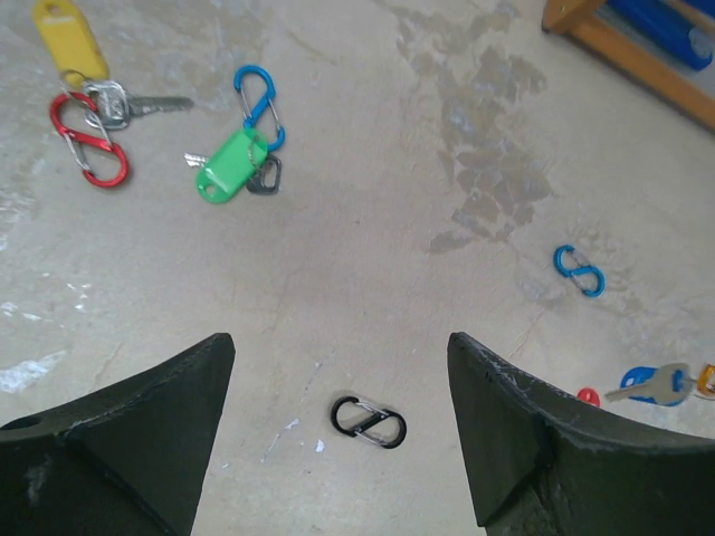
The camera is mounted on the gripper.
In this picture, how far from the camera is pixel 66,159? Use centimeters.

Looks like 22.0 cm.

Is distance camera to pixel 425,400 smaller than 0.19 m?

no

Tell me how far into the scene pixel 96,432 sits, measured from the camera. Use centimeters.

About 7.1 cm.

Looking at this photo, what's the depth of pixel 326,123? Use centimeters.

It's about 27.1 cm away.

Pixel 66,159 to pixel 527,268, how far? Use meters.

0.294 m

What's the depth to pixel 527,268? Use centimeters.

Around 31.6 cm.

